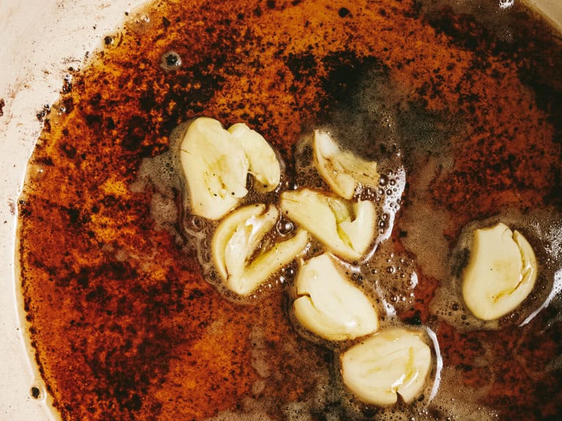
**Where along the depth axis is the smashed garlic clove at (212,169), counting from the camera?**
34.6 centimetres

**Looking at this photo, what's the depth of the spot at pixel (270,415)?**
35.3 centimetres

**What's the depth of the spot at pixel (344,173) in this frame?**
35.3 centimetres

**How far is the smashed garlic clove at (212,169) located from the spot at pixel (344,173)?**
3.9 centimetres

